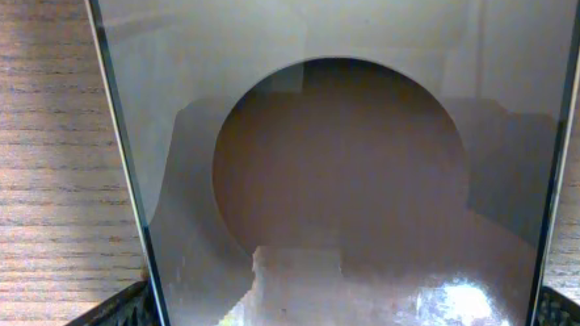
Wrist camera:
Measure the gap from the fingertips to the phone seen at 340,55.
Approximately 5.7 centimetres.
